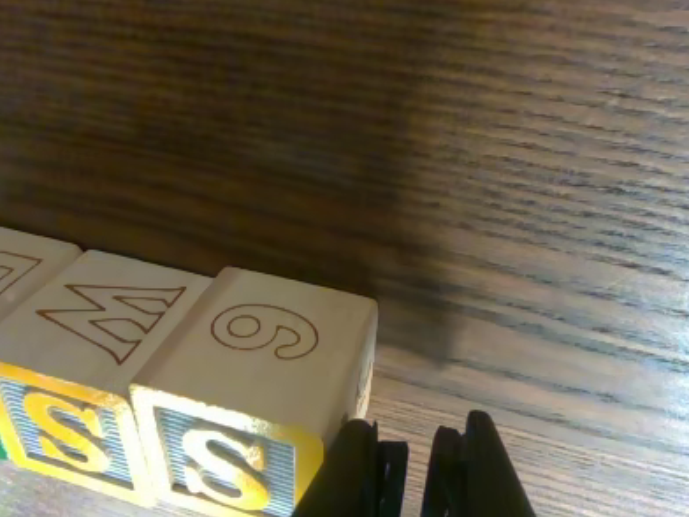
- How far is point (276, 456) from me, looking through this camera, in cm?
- Approximately 8.7 centimetres
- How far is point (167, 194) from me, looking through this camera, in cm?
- Approximately 10.8 centimetres
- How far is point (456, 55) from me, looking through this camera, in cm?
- Approximately 7.7 centimetres
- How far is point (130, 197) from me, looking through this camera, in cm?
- Approximately 11.1 centimetres
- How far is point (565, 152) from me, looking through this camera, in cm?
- Approximately 8.0 centimetres
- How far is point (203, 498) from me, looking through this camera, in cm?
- Approximately 9.9 centimetres
